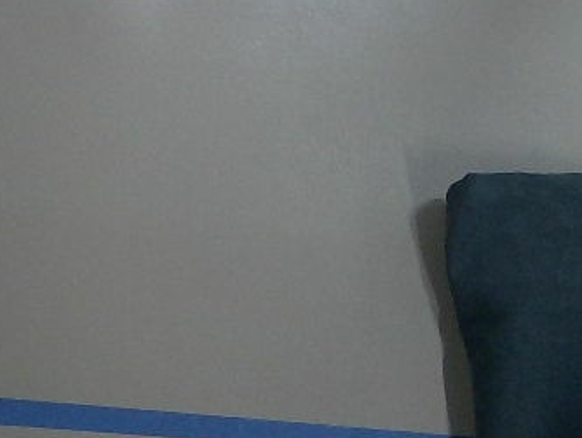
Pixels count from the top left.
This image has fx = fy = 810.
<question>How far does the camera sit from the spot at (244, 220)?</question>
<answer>37.6 centimeters</answer>
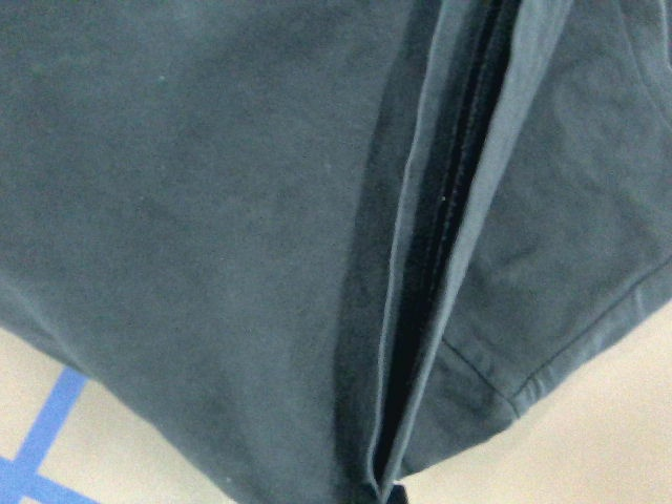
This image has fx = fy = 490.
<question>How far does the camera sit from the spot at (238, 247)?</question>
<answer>17.9 centimeters</answer>
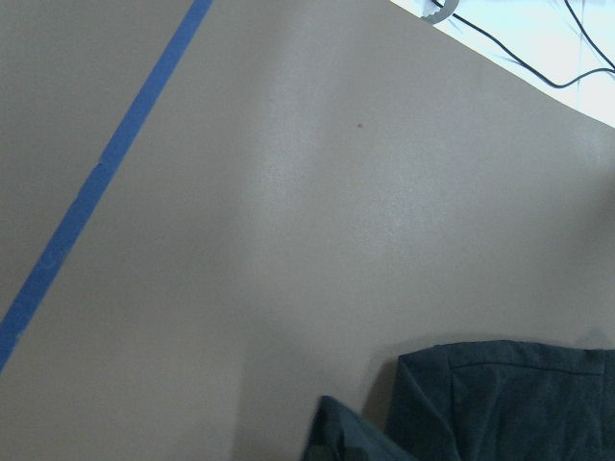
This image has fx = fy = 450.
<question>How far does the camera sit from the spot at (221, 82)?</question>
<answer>26.3 centimeters</answer>
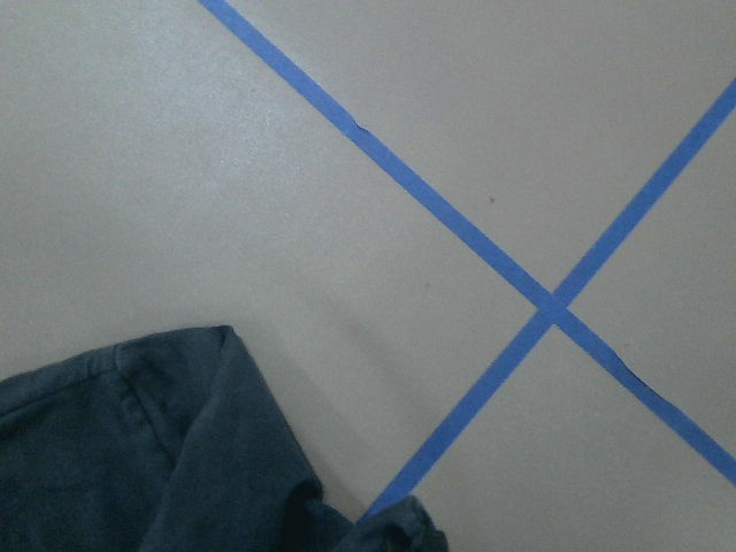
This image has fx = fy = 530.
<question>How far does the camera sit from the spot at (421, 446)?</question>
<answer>24.9 centimeters</answer>
